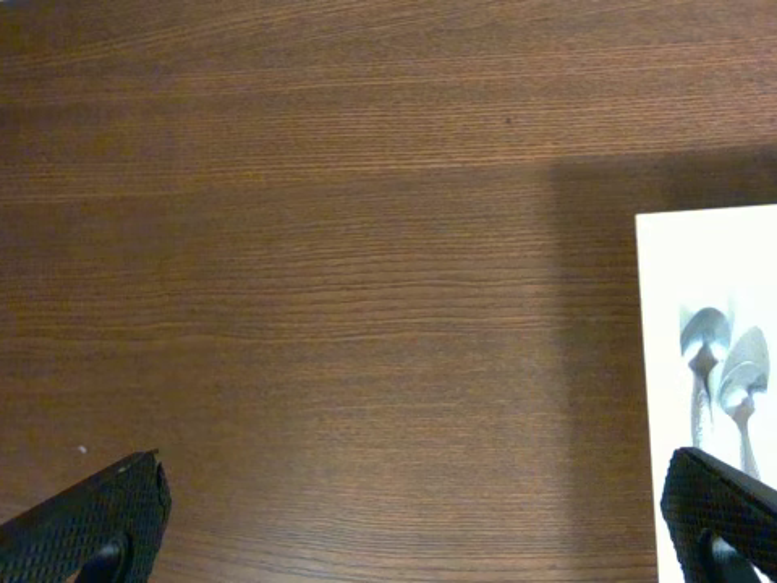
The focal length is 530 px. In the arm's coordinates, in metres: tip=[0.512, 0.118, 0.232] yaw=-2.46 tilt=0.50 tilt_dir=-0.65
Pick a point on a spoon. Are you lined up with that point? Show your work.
Spoon: at (706, 331)
Spot straight below the gripper: (466, 358)
Error right in the picture ≈ 0.143 m
Error up in the picture ≈ 0.019 m
Picture right, in the arm's axes = (cos(yaw), sin(yaw)) = (cos(-2.46), sin(-2.46)) = (-0.777, -0.630)
Picture up, in the arm's axes = (-sin(yaw), cos(yaw)) = (0.630, -0.777)
Move = error right · picture right + error up · picture up = 0.143 · (-0.777, -0.630) + 0.019 · (0.630, -0.777) = (-0.099, -0.105) m
Goal = tip + move = (0.512, 0.118) + (-0.099, -0.105) = (0.413, 0.013) m
Distance to move = √((-0.099)² + (-0.105)²) = 0.144 m
Lined up (within 0.02 m)? 0.144 ≥ 0.02, so no
